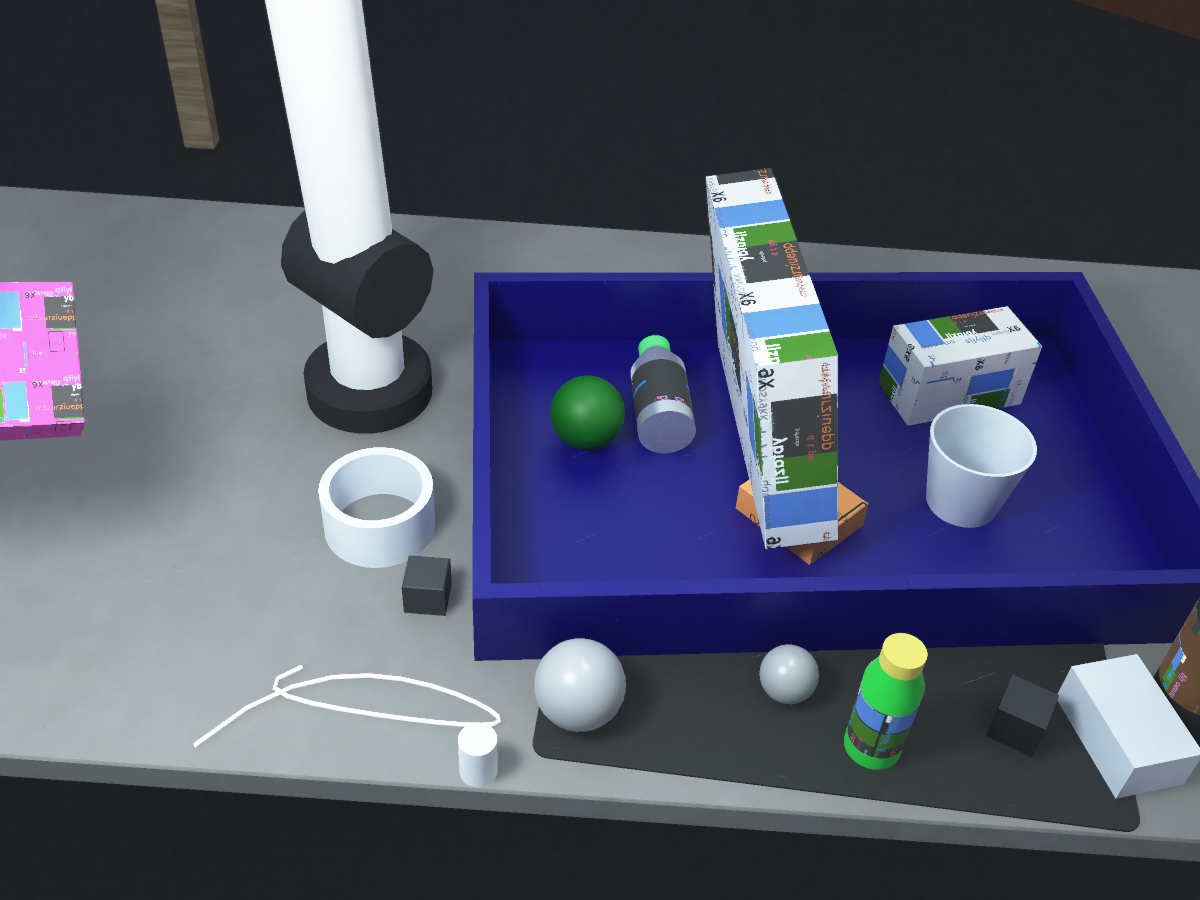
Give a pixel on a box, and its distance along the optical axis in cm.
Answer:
(958, 363), 116.1 cm

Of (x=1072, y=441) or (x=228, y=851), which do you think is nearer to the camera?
(x=1072, y=441)

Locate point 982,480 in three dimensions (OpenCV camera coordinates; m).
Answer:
(0.315, 0.025, 1.053)

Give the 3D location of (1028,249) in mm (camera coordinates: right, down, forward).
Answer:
(862, -403, 2578)

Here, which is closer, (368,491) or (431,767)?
(431,767)

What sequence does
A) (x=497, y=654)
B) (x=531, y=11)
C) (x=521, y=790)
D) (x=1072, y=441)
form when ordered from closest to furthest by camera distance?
(x=521, y=790) → (x=497, y=654) → (x=1072, y=441) → (x=531, y=11)

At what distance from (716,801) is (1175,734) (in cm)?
33.3

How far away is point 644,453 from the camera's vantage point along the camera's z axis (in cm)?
115.7

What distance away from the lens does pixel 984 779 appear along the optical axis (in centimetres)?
93.0

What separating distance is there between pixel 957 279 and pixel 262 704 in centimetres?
75.9

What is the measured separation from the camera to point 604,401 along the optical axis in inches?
43.89

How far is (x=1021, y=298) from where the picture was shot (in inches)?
50.04

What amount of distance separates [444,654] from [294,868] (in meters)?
0.702

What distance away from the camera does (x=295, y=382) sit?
1.209 metres

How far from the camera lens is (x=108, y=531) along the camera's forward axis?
1064 mm

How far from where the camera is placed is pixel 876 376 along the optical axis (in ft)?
4.105

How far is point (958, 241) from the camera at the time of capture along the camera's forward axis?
258.6 cm

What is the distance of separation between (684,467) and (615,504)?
0.079 meters
